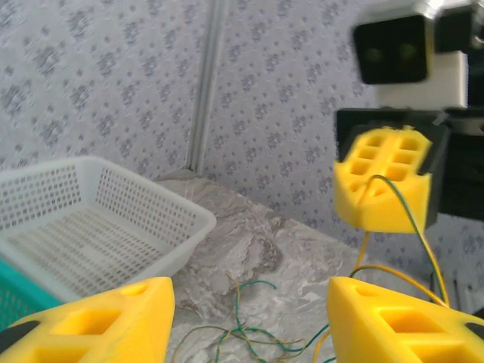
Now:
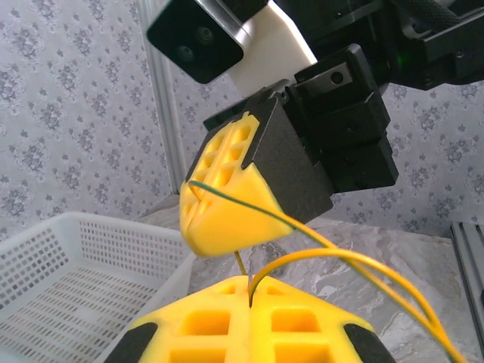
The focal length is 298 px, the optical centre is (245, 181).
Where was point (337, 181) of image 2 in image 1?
moved
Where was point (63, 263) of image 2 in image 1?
[75, 201]
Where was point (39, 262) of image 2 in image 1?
[57, 193]
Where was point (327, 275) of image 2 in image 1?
[313, 283]
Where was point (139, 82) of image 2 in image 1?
[189, 56]
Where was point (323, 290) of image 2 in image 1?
[307, 294]
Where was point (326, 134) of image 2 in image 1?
moved
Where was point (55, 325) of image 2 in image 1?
[61, 254]
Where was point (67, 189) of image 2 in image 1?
[98, 134]
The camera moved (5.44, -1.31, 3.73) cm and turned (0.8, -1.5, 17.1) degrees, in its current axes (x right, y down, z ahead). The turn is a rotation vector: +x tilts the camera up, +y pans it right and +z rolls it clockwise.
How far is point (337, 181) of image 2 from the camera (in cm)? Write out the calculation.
In image 1: it moved, so can't triangulate
Depth ≈ 15.6 cm
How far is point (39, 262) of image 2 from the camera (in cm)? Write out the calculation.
In image 1: (57, 193)
Lens distortion: small
Without the rotation = (57, 193) rotated by (-0.8, 1.5, -17.1) degrees = (79, 250)
Shift in x = 79 - 39 = 40 px
Pixels from centre = 79 - 245 = -166 px
Depth = (focal length × move right - pixels from centre × move ahead) / shift = (298 × 5.44 - (-166) × 3.73) / 40 = (1621.12 - (-619.18)) / 40 = 2240.3 / 40 = 56.0 cm
